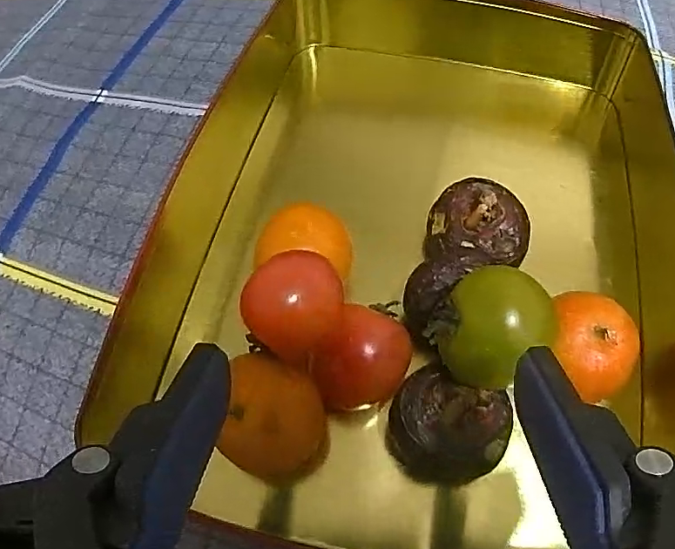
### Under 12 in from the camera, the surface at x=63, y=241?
yep

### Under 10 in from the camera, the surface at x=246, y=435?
yep

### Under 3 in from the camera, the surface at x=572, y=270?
nope

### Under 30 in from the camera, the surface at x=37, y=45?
yep

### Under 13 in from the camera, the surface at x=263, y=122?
yep

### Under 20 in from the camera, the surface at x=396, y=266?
yep

